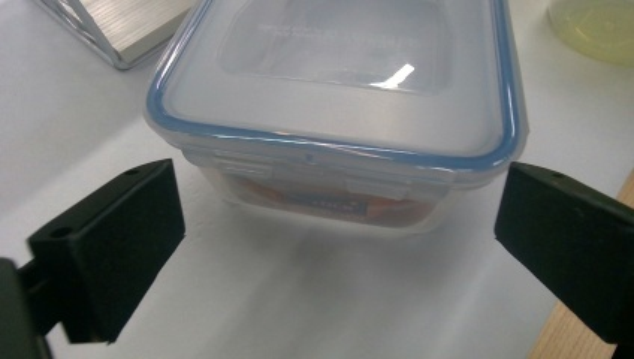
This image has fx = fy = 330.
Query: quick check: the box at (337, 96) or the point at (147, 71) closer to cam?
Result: The box at (337, 96)
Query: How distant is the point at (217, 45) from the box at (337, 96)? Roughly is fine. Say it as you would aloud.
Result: Five centimetres
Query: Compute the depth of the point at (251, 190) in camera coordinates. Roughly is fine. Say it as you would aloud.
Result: Fifteen centimetres
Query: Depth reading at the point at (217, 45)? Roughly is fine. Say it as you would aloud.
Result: Thirteen centimetres
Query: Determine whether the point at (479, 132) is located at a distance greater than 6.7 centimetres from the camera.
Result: Yes
